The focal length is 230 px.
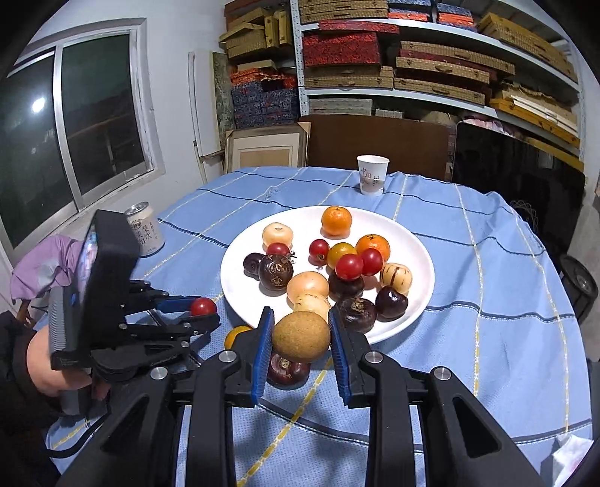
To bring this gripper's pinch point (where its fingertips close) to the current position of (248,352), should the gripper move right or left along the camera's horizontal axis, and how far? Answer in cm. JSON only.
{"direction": "left", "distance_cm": 2.1}

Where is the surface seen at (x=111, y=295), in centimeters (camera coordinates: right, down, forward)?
(-11.7, 2.5, 10.5)

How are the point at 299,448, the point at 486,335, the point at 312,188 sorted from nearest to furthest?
1. the point at 299,448
2. the point at 486,335
3. the point at 312,188

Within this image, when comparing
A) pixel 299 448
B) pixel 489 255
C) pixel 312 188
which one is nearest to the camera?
pixel 299 448

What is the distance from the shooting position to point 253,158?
4.764ft

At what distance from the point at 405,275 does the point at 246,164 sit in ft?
4.919

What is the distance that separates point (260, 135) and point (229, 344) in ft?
4.915

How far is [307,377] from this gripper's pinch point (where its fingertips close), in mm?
85

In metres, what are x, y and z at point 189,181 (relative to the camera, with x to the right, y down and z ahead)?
(-0.776, -0.513, 1.411)

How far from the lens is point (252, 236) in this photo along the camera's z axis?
0.331 meters

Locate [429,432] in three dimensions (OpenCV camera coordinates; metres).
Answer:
(0.040, 0.055, 0.048)

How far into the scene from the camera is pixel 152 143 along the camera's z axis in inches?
43.67

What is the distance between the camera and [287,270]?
259 millimetres

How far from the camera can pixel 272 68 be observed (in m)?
1.335

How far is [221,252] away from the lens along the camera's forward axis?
1.168 feet

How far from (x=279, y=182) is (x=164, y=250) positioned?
1.150 ft

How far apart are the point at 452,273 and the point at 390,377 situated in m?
0.281

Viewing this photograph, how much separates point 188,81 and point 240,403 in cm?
174.1

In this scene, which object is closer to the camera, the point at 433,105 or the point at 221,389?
the point at 221,389

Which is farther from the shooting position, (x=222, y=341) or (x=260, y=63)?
(x=260, y=63)

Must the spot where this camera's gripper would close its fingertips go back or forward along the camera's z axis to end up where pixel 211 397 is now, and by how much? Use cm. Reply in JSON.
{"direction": "back", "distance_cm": 7.5}

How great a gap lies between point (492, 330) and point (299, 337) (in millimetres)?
246

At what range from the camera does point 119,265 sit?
0.340 feet

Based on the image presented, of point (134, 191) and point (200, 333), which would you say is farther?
point (134, 191)

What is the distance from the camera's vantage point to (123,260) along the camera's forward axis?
10.5cm

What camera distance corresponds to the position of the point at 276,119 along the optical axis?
1405 mm

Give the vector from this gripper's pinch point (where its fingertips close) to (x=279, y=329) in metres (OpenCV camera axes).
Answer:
(-0.011, -0.001, -0.022)
